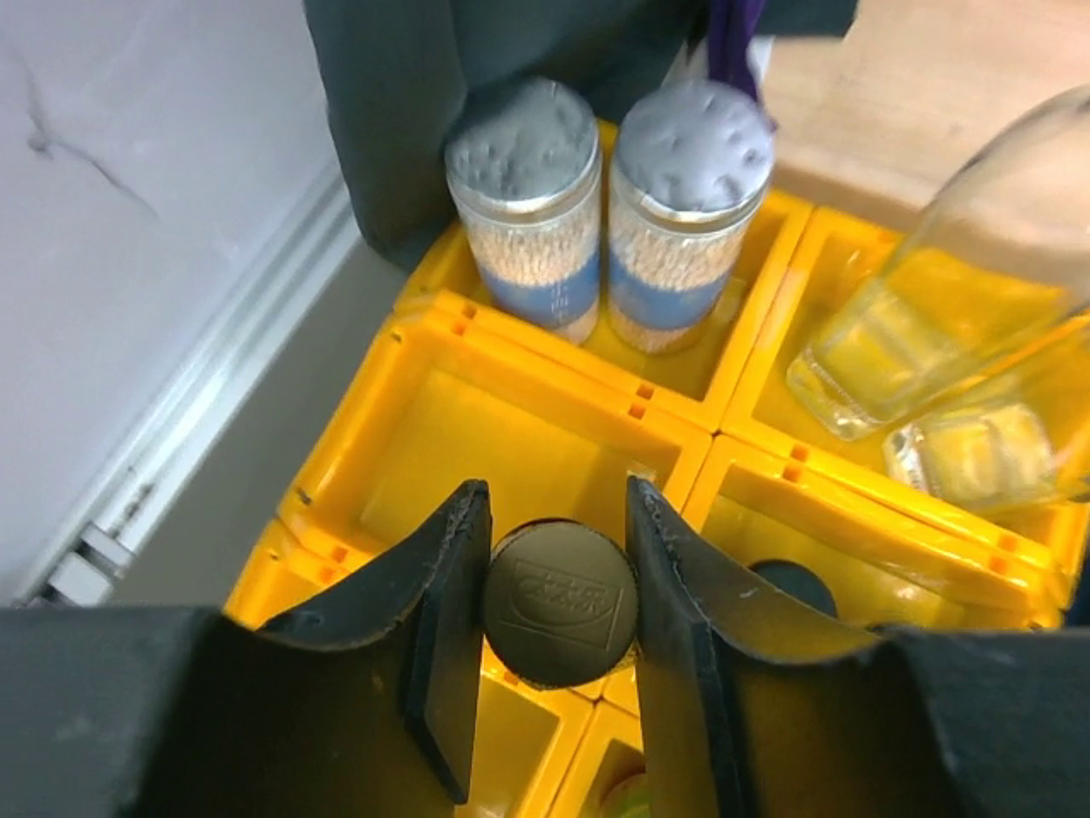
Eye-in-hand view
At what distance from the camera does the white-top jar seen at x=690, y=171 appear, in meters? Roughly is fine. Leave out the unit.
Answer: 0.23
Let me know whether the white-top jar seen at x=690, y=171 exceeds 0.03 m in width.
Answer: Yes
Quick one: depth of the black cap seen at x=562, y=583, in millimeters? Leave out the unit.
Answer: 117
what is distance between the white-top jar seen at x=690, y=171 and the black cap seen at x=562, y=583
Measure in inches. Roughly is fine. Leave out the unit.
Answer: 7
